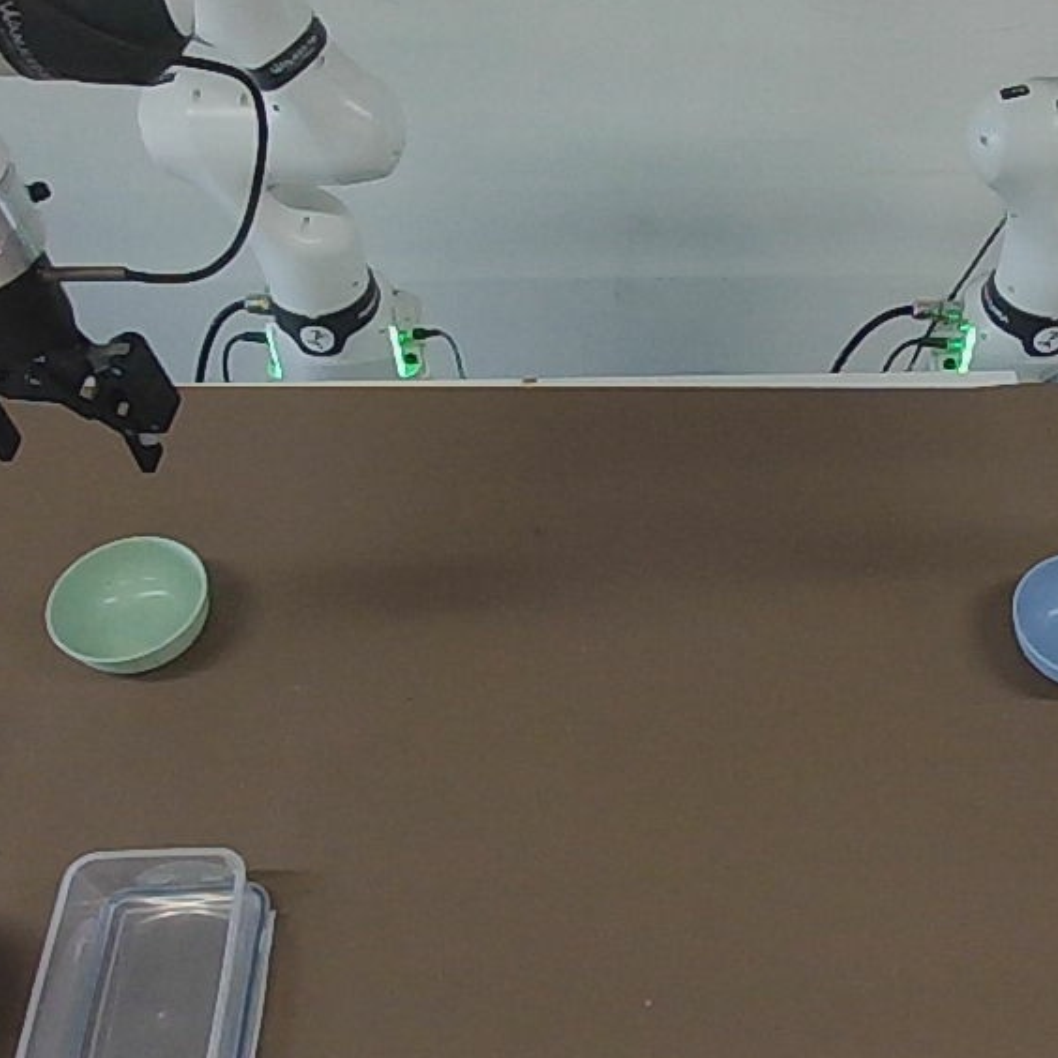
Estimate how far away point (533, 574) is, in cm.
109.7
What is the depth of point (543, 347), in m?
2.015
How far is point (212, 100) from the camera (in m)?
1.088
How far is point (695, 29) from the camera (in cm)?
155.7
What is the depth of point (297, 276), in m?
1.219
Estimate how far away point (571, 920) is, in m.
0.901
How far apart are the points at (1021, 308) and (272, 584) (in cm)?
85.7
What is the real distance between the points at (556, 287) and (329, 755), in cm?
114.1
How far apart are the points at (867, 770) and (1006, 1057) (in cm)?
24.9
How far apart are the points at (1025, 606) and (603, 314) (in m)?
1.124
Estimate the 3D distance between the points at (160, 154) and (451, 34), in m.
0.589
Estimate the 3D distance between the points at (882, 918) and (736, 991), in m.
0.130
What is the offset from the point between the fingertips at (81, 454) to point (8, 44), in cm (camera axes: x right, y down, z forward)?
6.6, -17.0, -19.2
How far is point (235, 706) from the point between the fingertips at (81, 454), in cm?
32.4
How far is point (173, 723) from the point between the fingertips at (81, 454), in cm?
32.7
